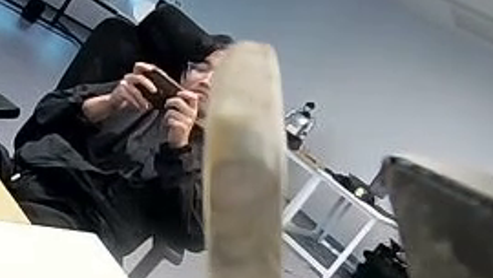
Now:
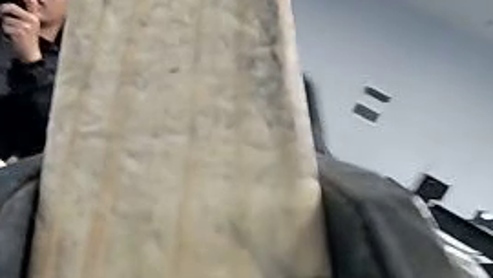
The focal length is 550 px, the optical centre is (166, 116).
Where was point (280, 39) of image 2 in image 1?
moved
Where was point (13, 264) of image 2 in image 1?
on the gripper
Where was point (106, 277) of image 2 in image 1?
out of view
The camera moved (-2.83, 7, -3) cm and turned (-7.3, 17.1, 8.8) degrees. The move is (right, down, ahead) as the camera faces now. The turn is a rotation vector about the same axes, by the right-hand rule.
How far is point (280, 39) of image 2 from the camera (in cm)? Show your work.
Match in image 1: it moved, so can't triangulate
Depth ≈ 8.6 cm
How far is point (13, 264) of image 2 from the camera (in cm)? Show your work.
Match in image 1: it moves with the camera, so can't triangulate
Depth ≈ 7.0 cm
